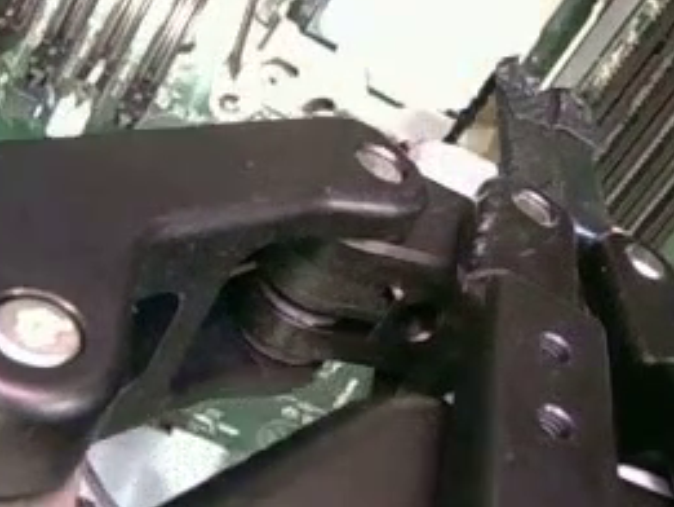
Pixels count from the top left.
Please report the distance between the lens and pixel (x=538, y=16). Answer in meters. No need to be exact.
I'd say 0.22m.
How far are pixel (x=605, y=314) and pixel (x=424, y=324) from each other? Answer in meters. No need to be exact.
It's about 0.02m.
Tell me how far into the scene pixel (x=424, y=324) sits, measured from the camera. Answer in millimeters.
115mm from the camera.
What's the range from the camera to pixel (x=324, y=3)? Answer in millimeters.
Around 222mm.
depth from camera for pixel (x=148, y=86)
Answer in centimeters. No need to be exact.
The depth is 24cm.
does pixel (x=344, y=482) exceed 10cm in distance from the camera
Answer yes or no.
no
